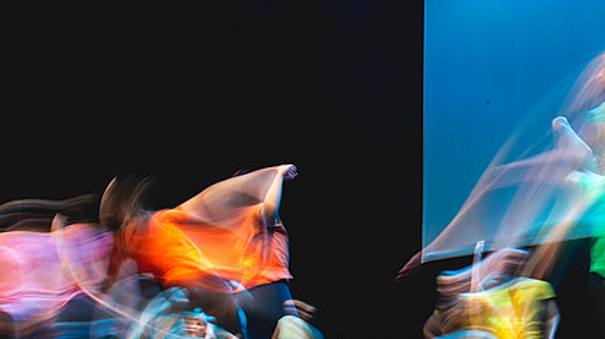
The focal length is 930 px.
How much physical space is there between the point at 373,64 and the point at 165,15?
6.71 ft

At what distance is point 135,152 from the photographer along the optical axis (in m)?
7.19

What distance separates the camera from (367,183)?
5.74 m

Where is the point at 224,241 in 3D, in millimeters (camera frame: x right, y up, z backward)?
(-445, -413, -5330)

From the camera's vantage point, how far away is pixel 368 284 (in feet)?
18.5

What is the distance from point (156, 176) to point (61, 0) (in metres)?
1.54

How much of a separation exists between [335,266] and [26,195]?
2964 millimetres

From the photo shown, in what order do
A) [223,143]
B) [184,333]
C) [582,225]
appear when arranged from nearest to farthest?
1. [582,225]
2. [184,333]
3. [223,143]

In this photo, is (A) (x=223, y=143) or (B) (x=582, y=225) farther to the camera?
(A) (x=223, y=143)

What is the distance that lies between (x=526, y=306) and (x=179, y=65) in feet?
11.3

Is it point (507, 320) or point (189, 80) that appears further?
point (189, 80)

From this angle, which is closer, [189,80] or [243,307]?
[243,307]

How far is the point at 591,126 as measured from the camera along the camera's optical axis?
4169 mm

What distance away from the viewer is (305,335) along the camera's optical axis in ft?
19.3

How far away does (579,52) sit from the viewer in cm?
460

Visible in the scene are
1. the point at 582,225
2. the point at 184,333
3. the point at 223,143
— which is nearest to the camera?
the point at 582,225

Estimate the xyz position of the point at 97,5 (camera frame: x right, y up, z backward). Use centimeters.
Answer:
(-158, 127, -733)

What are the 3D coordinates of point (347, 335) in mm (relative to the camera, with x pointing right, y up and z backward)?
(282, -1049, -5823)

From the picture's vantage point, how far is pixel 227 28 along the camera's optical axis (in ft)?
22.3

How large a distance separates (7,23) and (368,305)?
3.69 meters

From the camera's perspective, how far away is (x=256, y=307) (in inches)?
213

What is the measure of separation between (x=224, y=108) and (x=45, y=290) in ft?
5.87

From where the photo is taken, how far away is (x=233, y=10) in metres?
6.79
